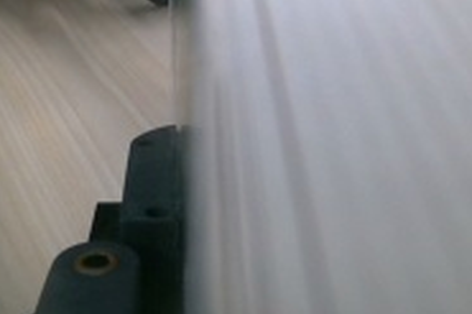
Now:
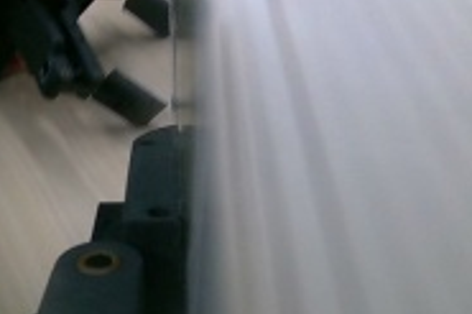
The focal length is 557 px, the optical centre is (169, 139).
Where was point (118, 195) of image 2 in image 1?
[137, 88]
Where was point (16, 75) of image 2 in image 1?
out of view
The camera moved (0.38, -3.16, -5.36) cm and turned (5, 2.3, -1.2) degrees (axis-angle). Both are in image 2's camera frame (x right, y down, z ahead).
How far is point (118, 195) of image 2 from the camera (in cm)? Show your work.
In image 1: (137, 88)
Lens distortion: small
Without the rotation = (137, 88) rotated by (-5, -2.3, 1.2) degrees = (115, 136)
Disparity in y = 136 - 195 = -59 px
Pixels from centre = 136 - 139 = -3 px
Depth = (focal length * move down - pixels from centre * move ahead) / disparity = (557 * (-3.16) - (-3) * (-5.36)) / (-59) = (-1760.12 - 16.08) / (-59) = -1776.2 / (-59) = 30.1 cm
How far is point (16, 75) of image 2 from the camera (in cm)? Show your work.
In image 1: out of view, so can't triangulate
Estimated depth: about 39.5 cm
